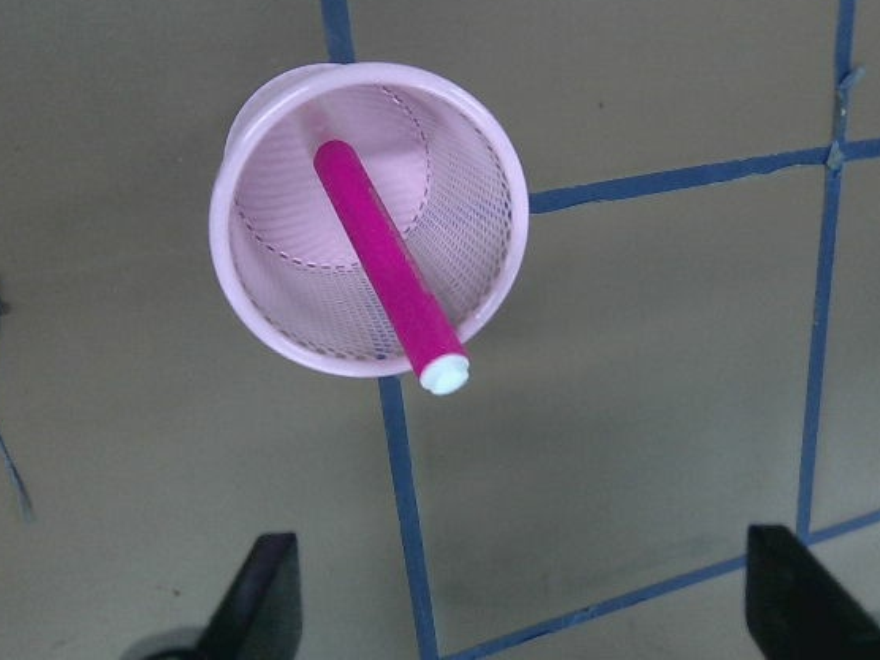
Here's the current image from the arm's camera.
(1) How far is the cup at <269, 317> from my fingertips (centimetres)? Format: JSON
Solution: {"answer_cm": 9.7}
(2) What two moves in the plane at right angles to the fingers would put the TCP in line with the pen (centimetres)? Format: JSON Positive means left and down.
Solution: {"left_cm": 3.5, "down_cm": -5.4}
(3) Work out how far the pen is from the camera's viewpoint. (Unit: centimetres) Format: JSON
Solution: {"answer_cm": 22.3}
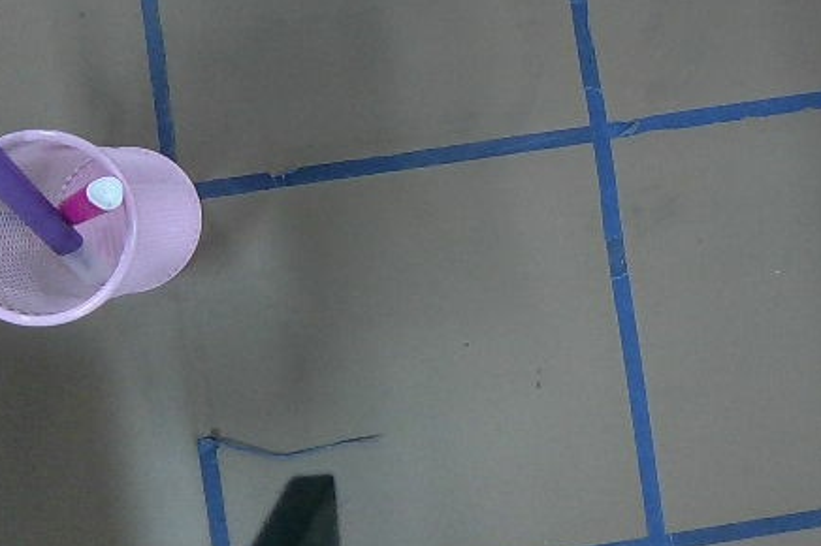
(4) How far is the purple pen at <19, 194> from my fingertips (centimetres)? Format: JSON
Solution: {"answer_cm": 33.2}
(5) What two moves in the plane at right angles to the fingers would put the TCP in line with the pink pen at <87, 202> (centimetres)? Format: JSON Positive means left and down.
Solution: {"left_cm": 21.7, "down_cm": -1.8}
(6) Work out how far the pink pen at <87, 202> is from the camera's viewpoint. (Unit: centimetres) Format: JSON
Solution: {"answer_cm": 40.2}
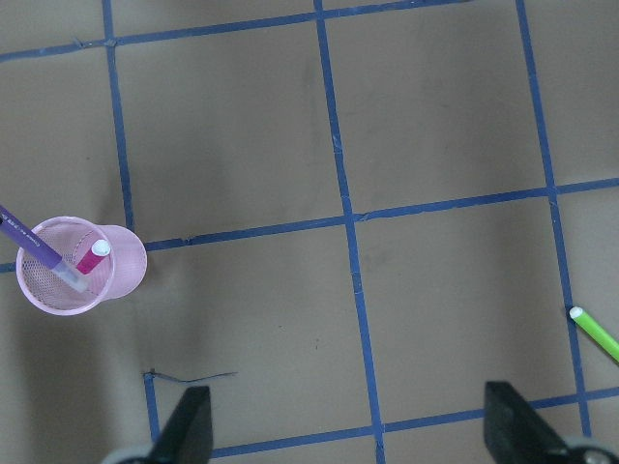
(7) How far is the slim purple plastic pen at <29, 242> from my fingertips (centimetres)? Format: JSON
Solution: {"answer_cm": 30.2}
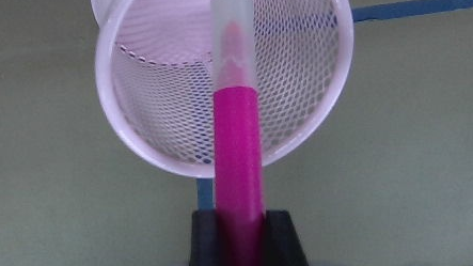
(8) How far is the open cup at <159, 73> from my fingertips (centimetres)? Format: JSON
Solution: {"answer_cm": 11.0}
